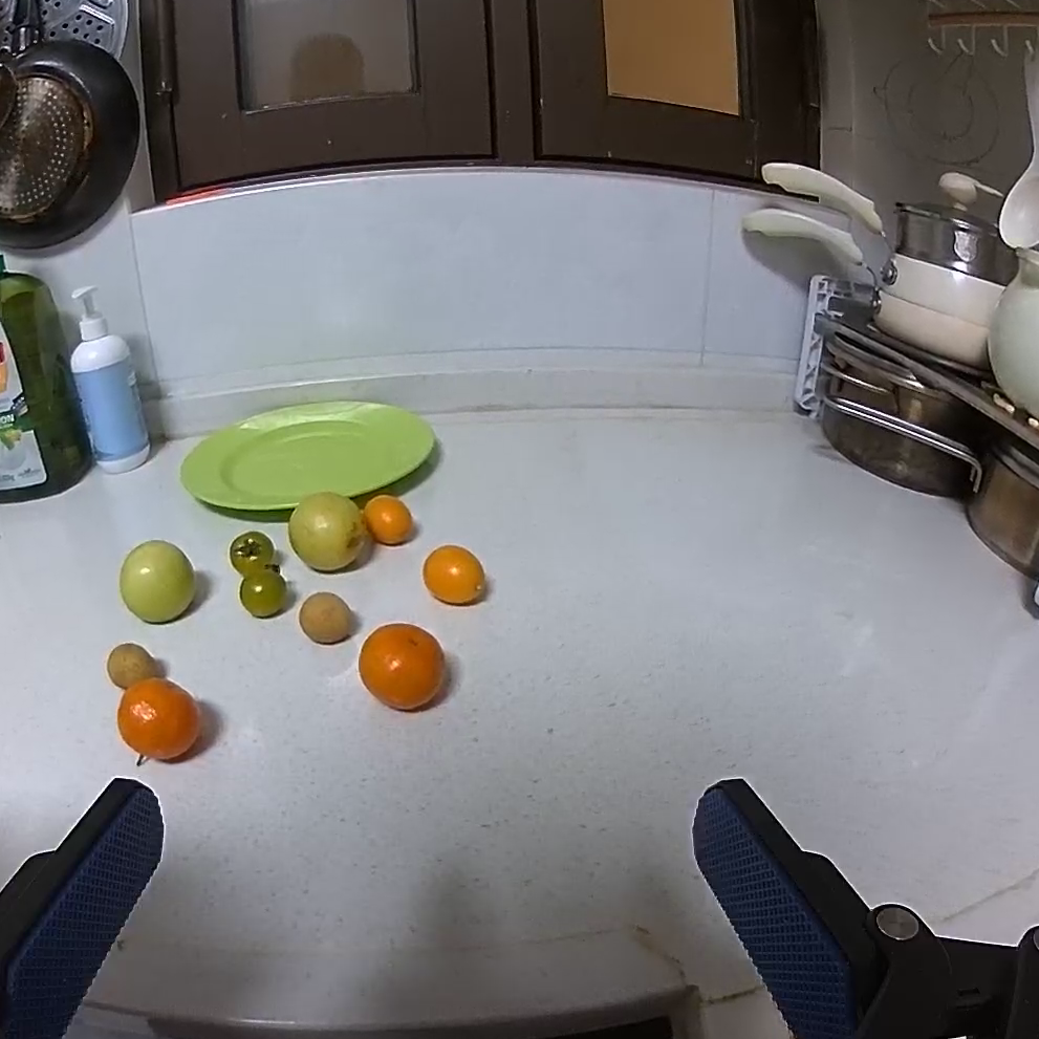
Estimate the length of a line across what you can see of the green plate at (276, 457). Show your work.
Actual size ≈ 22.4 cm
Opposite edges: (180, 480), (431, 429)
Size in the image = sqrt((431 - 180)^2 + (480 - 429)^2) = 256 px
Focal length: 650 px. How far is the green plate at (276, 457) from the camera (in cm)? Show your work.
Depth = focal length * actual size / size in the image = 650 * 22.4 / 256 = 56.9 cm
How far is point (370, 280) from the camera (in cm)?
58.6
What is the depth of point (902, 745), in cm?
26.8
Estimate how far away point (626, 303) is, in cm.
60.7
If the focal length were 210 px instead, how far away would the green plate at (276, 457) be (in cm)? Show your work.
Depth = focal length * actual size / size in the image = 210 * 22.4 / 256 = 18.4 cm
